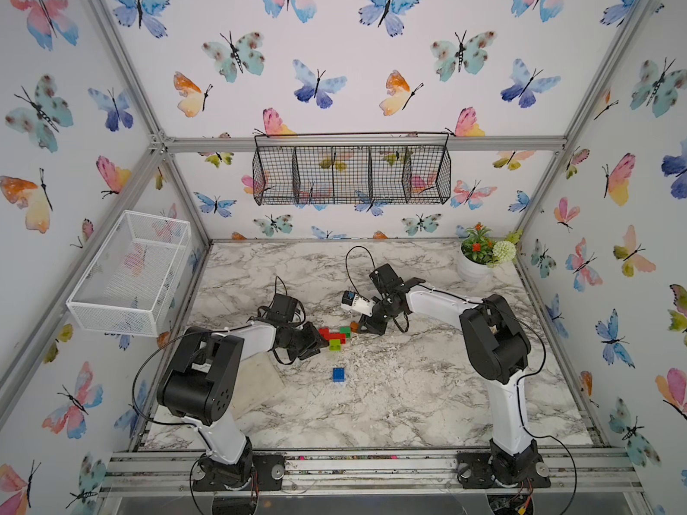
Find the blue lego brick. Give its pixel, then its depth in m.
(339, 373), 0.895 m
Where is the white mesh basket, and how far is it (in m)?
(136, 274), 0.885 m
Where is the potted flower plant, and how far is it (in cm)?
(478, 255), 100.7 cm
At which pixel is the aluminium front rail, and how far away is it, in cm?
(123, 473), 76.4 cm
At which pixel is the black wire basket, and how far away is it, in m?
(309, 167), 0.992 m
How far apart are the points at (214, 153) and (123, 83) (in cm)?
26.4
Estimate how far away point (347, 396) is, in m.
0.87
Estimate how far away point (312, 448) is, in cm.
79.8
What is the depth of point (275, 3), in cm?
72.4
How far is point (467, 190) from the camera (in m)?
1.11
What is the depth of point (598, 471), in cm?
76.4
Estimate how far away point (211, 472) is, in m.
0.68
